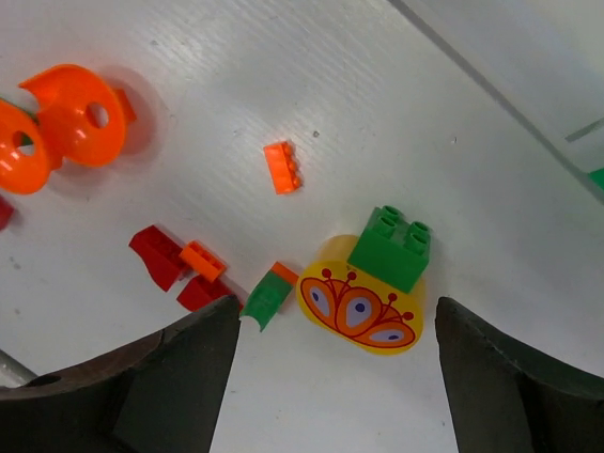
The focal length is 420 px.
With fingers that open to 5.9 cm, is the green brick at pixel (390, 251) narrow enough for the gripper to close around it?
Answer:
yes
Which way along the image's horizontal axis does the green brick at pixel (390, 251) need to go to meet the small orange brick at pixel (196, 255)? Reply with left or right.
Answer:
left
